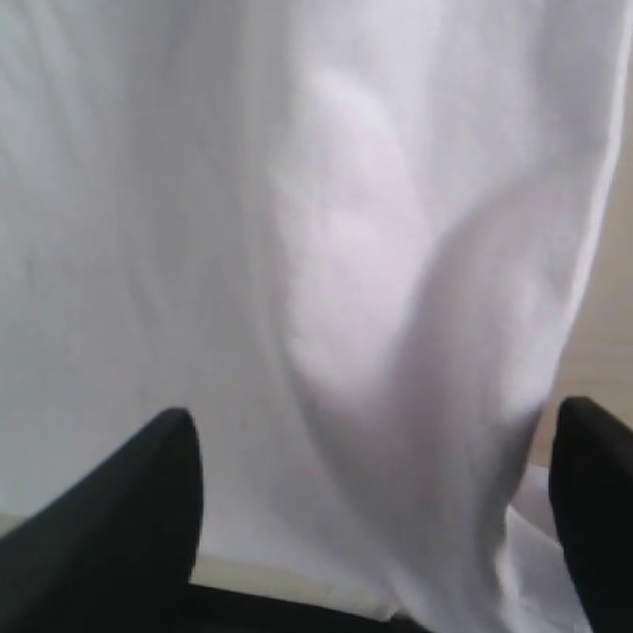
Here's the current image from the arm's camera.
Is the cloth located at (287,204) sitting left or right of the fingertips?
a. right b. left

b

